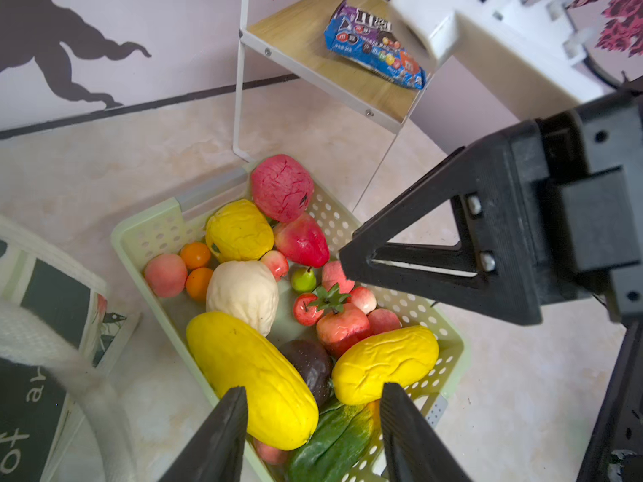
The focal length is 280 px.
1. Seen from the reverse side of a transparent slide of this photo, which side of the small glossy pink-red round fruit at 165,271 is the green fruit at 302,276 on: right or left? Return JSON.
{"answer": "left"}
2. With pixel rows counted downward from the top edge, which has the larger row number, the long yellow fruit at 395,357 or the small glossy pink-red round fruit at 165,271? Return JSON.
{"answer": "the long yellow fruit"}
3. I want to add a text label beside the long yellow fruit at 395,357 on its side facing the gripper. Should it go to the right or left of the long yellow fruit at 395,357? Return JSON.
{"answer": "left"}
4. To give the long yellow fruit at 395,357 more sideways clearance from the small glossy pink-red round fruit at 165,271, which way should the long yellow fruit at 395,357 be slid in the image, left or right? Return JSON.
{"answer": "right"}
